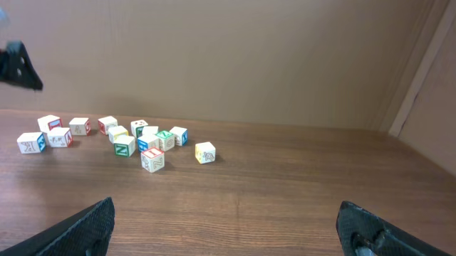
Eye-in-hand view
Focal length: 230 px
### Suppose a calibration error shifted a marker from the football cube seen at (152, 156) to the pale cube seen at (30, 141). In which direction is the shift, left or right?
Left.

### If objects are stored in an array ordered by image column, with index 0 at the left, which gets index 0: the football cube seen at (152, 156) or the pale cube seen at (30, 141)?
The pale cube.

